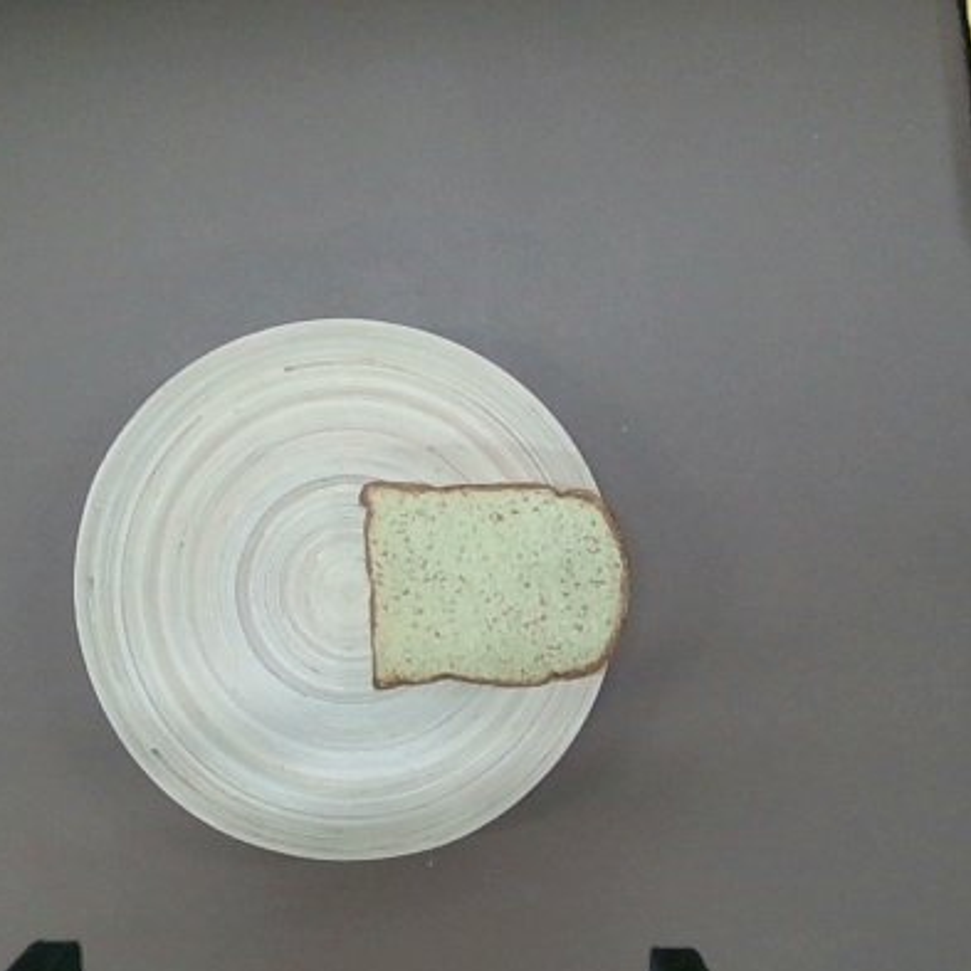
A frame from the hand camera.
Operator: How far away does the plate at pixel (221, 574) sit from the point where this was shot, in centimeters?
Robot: 54.5 centimeters or so.
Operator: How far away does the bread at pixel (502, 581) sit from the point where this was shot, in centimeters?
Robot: 51.4 centimeters or so.
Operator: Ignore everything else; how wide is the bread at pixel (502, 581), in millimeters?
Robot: Probably around 139 millimeters.
